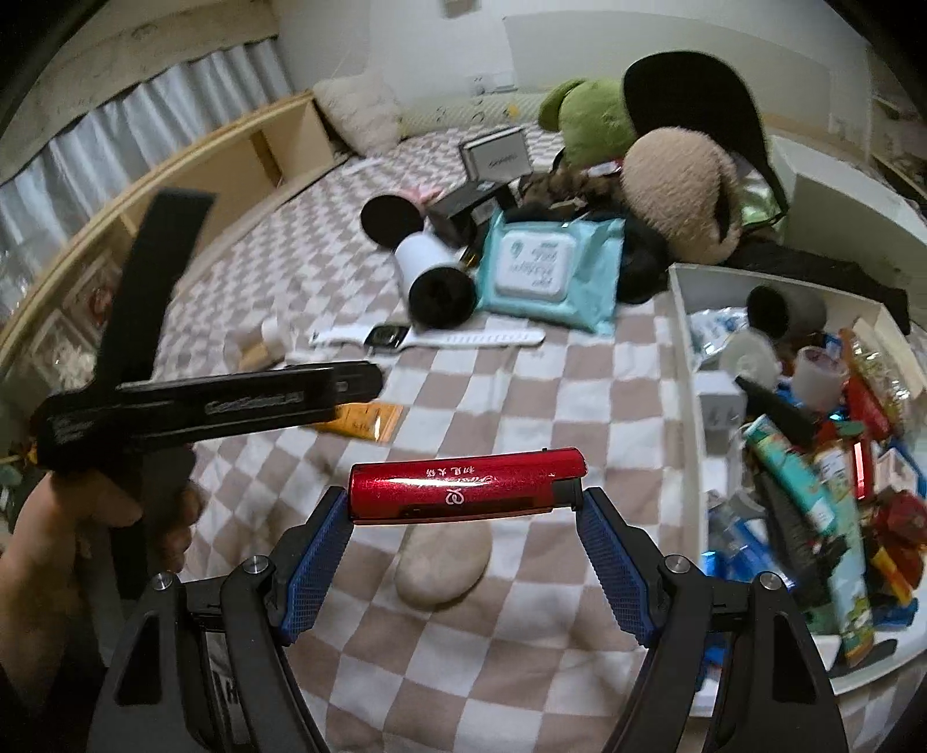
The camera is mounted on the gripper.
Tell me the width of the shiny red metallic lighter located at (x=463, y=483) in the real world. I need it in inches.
0.8 in

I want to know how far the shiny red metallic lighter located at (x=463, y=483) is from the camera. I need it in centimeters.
11.1 cm

